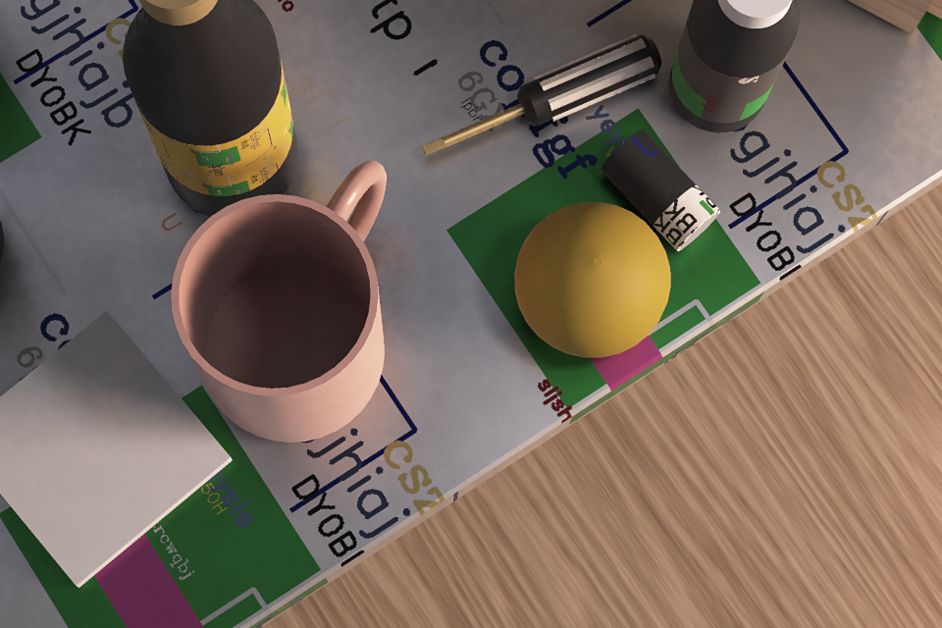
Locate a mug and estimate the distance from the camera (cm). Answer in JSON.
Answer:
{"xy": [286, 308], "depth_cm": 99.9}

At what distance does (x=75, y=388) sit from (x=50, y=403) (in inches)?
0.49

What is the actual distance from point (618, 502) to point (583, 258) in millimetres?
971

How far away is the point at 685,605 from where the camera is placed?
6.155 feet

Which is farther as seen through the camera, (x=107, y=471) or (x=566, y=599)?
(x=566, y=599)

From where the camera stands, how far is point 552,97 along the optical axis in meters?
1.006

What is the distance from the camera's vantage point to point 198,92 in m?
0.858

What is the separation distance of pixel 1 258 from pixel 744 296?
32.8 cm

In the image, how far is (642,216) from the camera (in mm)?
1015

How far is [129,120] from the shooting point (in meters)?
1.021

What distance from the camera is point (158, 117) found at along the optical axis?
0.877 metres

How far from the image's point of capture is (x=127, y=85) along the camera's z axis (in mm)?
1024

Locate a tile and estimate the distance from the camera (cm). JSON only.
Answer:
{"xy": [99, 448], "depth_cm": 98.0}

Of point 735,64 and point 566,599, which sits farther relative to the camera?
point 566,599

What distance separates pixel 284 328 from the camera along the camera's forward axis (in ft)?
3.273

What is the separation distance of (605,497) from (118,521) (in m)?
0.960

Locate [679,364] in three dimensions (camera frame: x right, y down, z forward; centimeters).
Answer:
(17.5, 4.3, 191.9)

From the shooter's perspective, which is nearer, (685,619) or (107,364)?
(107,364)

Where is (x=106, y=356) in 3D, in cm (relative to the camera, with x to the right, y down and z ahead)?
(-15.8, 1.9, 98.8)
